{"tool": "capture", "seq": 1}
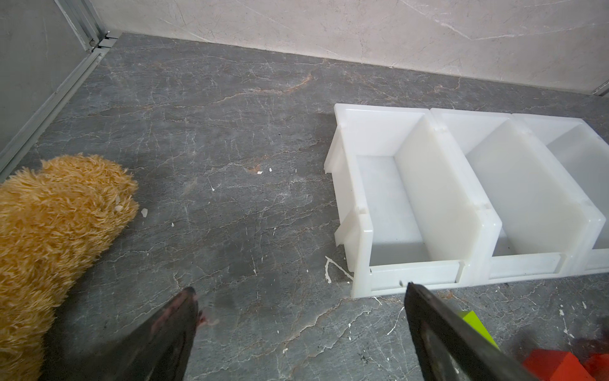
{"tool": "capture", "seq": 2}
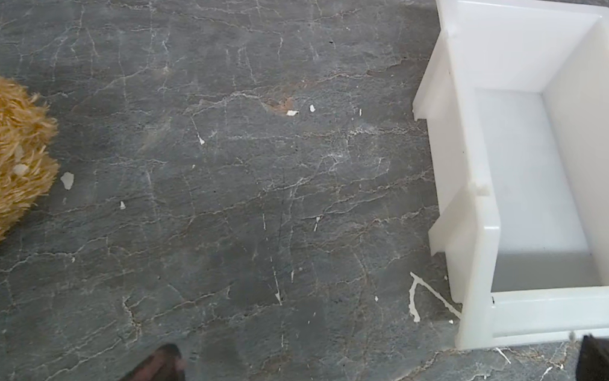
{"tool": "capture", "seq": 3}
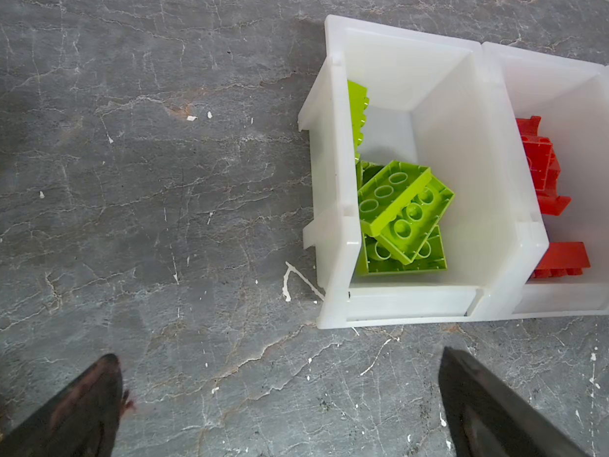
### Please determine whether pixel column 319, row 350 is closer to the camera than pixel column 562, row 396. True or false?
true

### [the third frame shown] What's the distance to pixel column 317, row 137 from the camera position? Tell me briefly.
The camera is 23.5 centimeters from pixel column 317, row 137.

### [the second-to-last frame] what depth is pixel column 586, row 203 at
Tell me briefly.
Close to 23.8 centimeters.

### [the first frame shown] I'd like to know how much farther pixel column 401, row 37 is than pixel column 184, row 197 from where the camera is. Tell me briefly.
Around 18.0 centimeters, I think.

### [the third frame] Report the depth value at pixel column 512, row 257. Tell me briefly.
I'd estimate 21.0 centimeters.

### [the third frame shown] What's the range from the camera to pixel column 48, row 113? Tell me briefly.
Its depth is about 21.4 centimeters.

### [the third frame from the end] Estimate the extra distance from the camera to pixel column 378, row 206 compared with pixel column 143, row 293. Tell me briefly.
7.6 centimeters, approximately.

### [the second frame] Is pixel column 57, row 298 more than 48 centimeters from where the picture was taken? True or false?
false

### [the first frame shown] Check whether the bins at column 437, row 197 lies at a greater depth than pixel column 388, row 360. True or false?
true

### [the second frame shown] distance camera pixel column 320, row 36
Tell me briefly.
30.5 centimeters from the camera.

